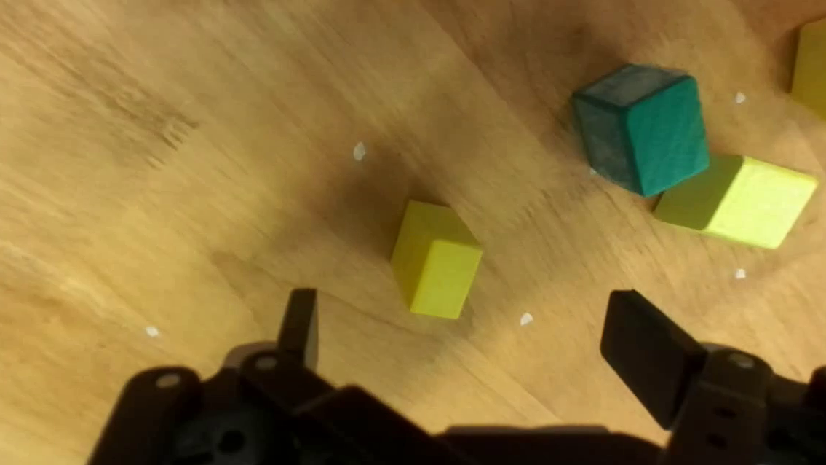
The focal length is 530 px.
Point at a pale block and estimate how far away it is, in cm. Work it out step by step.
Pixel: (760, 201)
Edges: (723, 237), (746, 156)
Size in the image = √((746 − 723)² + (237 − 156)²) = 84 px
Physical size ≈ 2.9 cm
Depth = focal length × physical size ÷ size in the image = 530 × 2.9 ÷ 84 = 18.3 cm
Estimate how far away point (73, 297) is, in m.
0.20
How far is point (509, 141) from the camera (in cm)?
19.8
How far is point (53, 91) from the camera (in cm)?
16.9
